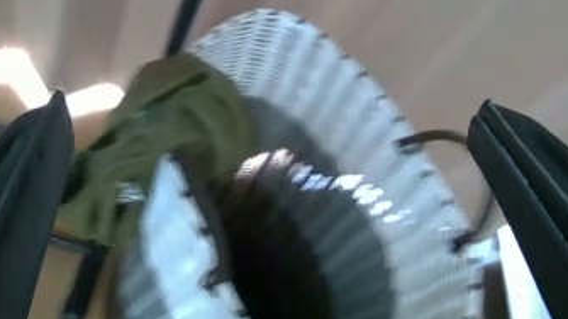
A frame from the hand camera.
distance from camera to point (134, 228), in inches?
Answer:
22.1 in
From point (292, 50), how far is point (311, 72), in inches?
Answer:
1.5 in
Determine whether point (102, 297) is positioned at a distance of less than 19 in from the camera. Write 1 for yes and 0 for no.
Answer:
0
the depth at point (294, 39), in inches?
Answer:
28.5 in
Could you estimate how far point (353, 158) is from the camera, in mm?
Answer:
739 mm
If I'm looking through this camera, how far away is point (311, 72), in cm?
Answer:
73.4 cm
